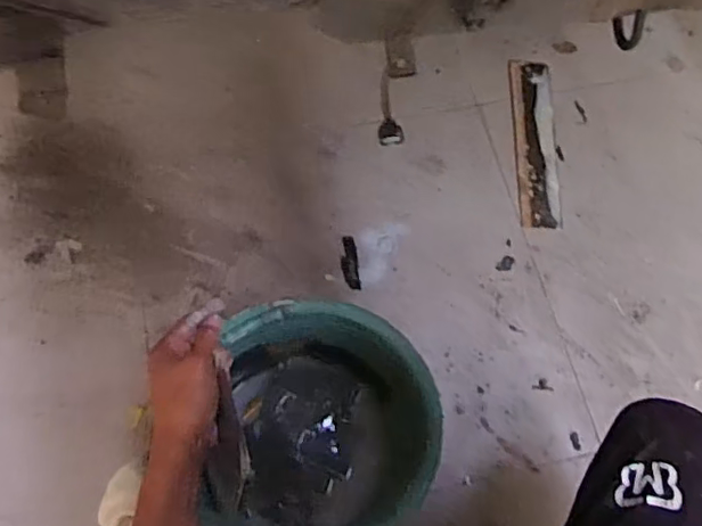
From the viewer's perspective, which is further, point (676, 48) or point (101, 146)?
point (676, 48)

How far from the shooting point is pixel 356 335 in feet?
2.378

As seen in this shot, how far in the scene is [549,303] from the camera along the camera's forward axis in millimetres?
961

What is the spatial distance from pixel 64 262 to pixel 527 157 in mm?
748

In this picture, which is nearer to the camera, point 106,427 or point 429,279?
point 106,427

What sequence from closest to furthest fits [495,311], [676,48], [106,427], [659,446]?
1. [659,446]
2. [106,427]
3. [495,311]
4. [676,48]

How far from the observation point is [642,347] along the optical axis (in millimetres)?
940

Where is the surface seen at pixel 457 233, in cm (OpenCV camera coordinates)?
(16.7, -4.6, 100.2)

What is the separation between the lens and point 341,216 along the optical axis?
1.004 m

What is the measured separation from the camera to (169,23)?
98.6 centimetres

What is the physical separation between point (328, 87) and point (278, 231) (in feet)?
0.848

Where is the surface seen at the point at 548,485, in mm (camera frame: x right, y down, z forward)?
(263, 296, 850)

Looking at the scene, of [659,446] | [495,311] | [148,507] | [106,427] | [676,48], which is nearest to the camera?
[148,507]

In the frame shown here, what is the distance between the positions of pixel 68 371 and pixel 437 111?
0.701m

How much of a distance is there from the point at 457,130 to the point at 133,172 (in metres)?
0.530

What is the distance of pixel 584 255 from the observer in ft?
3.229

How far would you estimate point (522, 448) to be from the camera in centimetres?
86.9

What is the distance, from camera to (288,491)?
0.769 metres

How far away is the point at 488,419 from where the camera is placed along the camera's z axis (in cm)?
88.2

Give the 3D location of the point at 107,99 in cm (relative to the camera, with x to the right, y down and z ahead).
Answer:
(-38.3, -25.7, 100.5)

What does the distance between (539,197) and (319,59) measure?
418 mm

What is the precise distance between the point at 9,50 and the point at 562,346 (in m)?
0.818

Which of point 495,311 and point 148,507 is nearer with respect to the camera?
point 148,507
